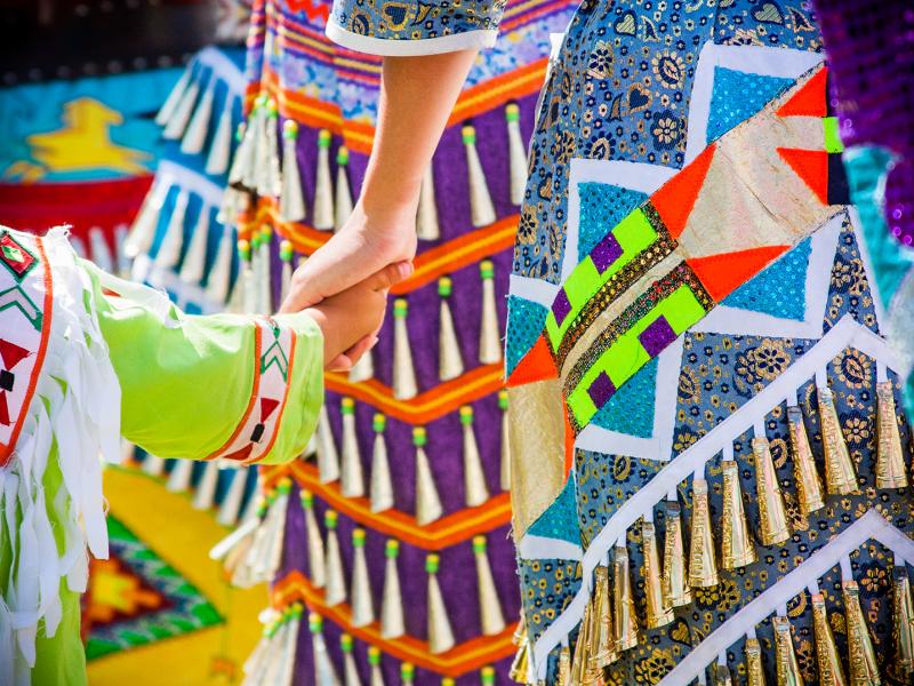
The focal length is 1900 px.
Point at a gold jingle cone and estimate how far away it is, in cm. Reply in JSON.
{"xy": [735, 521], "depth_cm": 139.9}
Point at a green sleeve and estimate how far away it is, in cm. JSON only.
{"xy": [206, 374], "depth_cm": 170.5}
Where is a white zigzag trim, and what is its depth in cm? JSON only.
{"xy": [708, 452], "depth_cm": 141.2}
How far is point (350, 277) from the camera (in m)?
1.845
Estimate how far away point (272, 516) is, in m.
2.321
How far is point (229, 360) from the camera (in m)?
1.727
